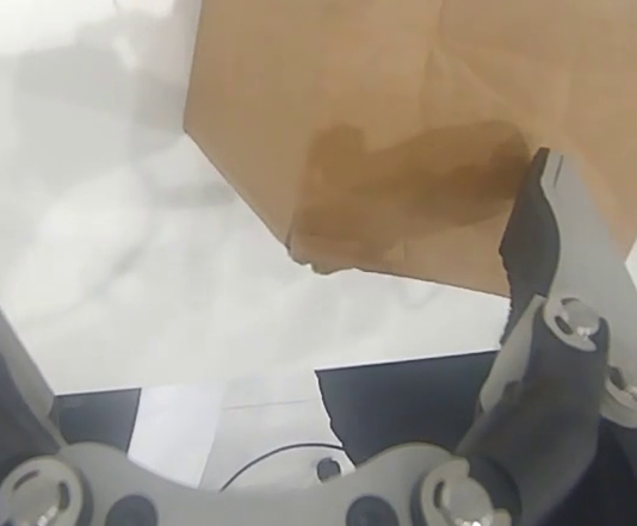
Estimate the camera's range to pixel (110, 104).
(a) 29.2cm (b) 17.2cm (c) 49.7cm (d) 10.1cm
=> (b)
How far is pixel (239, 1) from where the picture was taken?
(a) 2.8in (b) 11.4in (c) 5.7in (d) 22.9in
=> (c)
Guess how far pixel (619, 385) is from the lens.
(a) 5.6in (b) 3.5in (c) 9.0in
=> (b)
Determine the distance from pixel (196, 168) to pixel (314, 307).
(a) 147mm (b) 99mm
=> (b)
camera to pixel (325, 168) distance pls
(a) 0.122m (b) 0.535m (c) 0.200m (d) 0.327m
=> (a)
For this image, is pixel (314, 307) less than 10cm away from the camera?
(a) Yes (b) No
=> (b)
